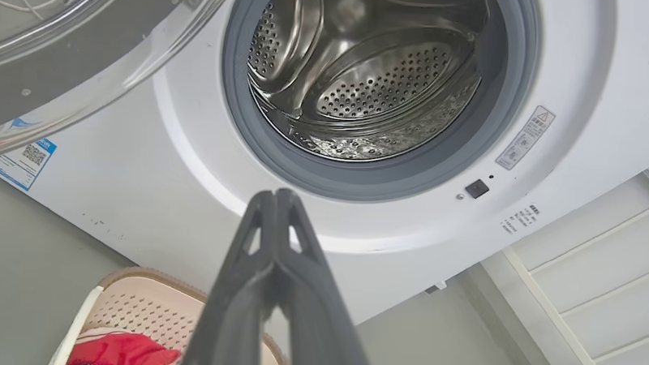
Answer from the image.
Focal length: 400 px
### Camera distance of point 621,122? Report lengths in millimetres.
465

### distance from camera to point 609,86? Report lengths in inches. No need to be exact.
17

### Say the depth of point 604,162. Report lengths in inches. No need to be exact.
19

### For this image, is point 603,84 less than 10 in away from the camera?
No.

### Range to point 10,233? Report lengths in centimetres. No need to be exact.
52

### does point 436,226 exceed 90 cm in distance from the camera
No.

